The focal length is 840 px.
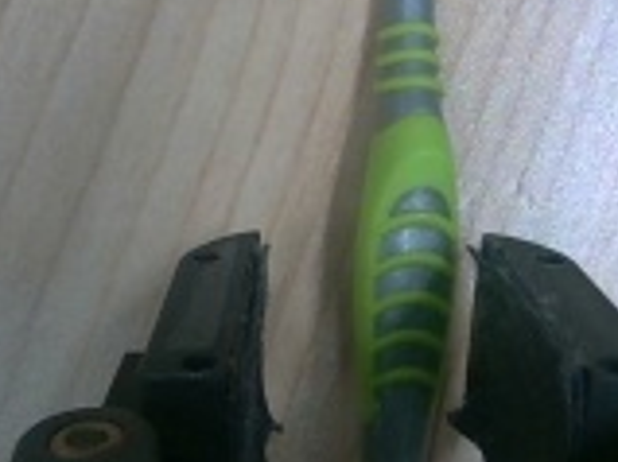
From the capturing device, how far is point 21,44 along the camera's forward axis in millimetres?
112

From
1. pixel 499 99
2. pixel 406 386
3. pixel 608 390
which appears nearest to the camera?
pixel 608 390

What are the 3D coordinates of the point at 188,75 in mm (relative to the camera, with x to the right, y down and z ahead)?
(-16, -20, 112)

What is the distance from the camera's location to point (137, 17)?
112 mm

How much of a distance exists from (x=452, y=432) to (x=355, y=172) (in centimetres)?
3.6

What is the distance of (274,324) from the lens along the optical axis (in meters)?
0.113

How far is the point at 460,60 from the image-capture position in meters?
0.113

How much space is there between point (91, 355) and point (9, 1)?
0.158 ft

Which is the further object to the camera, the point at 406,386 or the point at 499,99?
the point at 499,99

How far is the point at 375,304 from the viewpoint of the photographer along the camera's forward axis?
0.306 feet

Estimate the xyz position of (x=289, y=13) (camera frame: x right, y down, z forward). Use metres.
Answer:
(-0.003, -0.029, 0.113)

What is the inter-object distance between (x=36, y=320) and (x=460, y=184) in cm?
6.0

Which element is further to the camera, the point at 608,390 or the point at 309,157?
the point at 309,157

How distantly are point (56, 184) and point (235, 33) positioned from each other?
0.031 meters

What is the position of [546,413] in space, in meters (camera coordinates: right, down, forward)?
(0.021, 0.017, 0.076)

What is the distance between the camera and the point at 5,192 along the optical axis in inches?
4.41

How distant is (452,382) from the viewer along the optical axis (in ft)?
0.333

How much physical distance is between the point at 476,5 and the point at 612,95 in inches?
0.85

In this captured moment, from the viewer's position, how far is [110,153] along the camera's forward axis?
0.368 ft

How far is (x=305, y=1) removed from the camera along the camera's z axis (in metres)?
0.113

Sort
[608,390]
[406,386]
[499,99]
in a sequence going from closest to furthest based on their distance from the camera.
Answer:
[608,390] → [406,386] → [499,99]

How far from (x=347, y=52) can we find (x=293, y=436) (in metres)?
0.052

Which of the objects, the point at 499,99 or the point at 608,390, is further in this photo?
the point at 499,99
